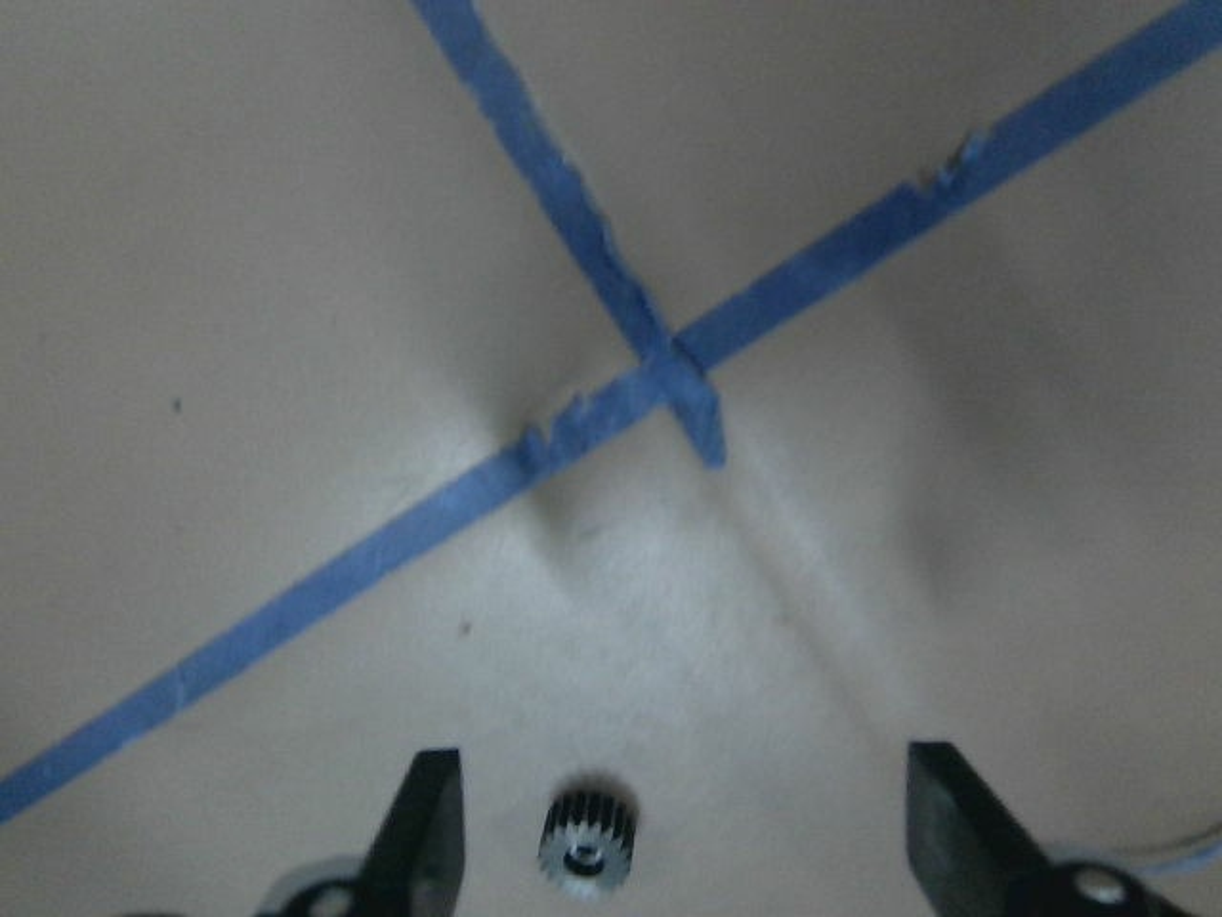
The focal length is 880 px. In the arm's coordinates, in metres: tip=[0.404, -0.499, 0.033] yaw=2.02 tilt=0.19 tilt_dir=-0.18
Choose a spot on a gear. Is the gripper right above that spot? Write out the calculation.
Gear: pixel (587, 837)
Where the gripper would land: (689, 681)
Offset right in the image ~ -0.023 m
Offset up in the image ~ -0.038 m
Image right, in the arm's axes = (cos(yaw), sin(yaw)) = (cos(2.02), sin(2.02)) = (-0.434, 0.901)
Image up, in the arm's axes = (-sin(yaw), cos(yaw)) = (-0.901, -0.434)
Move = offset right * image right + offset up * image up = -0.023 * (-0.434, 0.901) + (-0.038) * (-0.901, -0.434) = (0.044, -0.004) m
Target = tip + move = (0.404, -0.499) + (0.044, -0.004) = (0.448, -0.503) m
Distance to move = sqrt(0.044**2 + (-0.004)**2) = 0.044 m
Lined up (within 0.02 m)? 0.044 >= 0.02, so no
